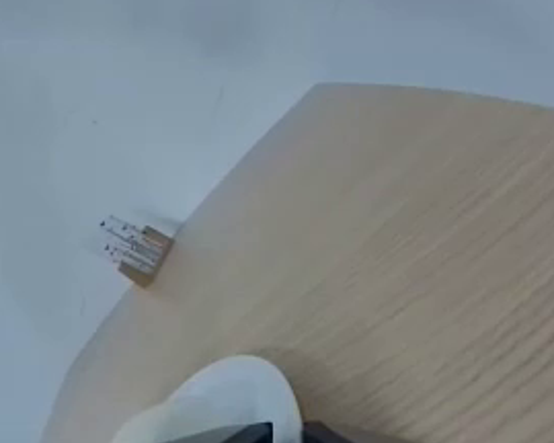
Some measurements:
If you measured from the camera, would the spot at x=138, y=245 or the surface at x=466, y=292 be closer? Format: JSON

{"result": "surface at x=466, y=292"}

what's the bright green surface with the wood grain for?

It's light tan, not green.

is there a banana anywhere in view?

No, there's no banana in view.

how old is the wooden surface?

Can't tell its age from a photo.

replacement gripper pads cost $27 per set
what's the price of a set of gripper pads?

A set costs $27.

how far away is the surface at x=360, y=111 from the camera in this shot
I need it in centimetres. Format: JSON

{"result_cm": 31.5}

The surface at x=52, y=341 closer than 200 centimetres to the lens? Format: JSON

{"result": true}

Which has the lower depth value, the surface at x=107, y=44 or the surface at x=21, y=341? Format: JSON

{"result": "surface at x=107, y=44"}

